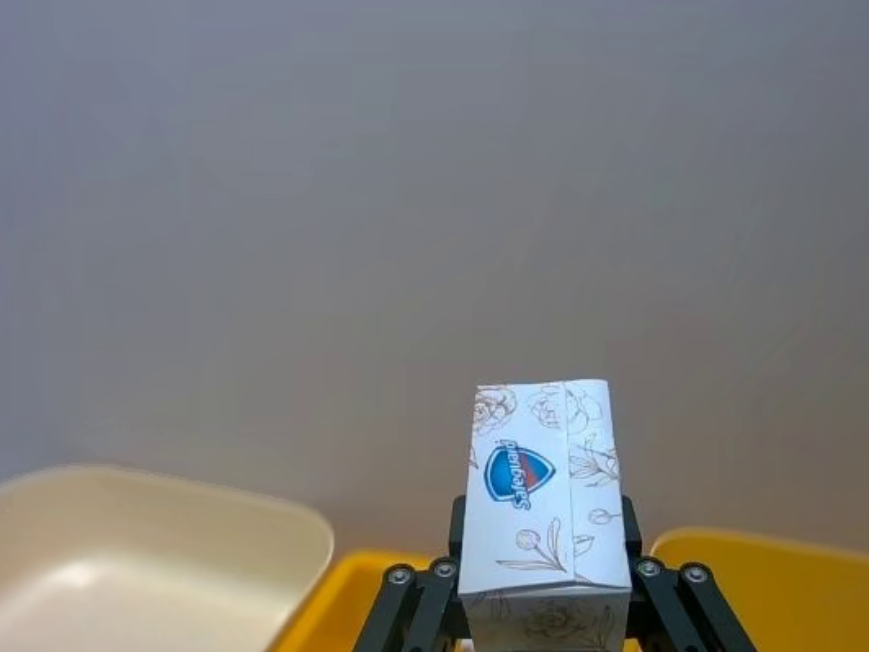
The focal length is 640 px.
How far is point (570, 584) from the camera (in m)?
0.14
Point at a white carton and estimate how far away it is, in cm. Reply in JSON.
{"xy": [543, 582], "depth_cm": 13.6}
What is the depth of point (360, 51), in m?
0.30
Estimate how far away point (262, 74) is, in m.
0.32
